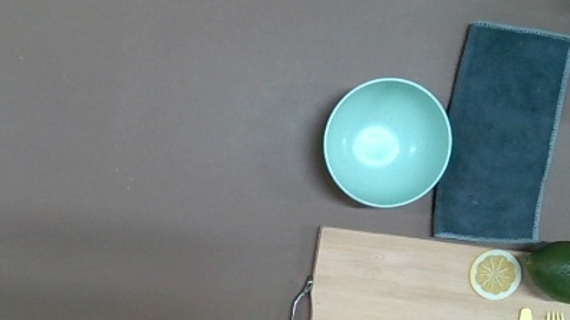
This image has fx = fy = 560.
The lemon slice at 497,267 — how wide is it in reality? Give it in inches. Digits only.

2.2

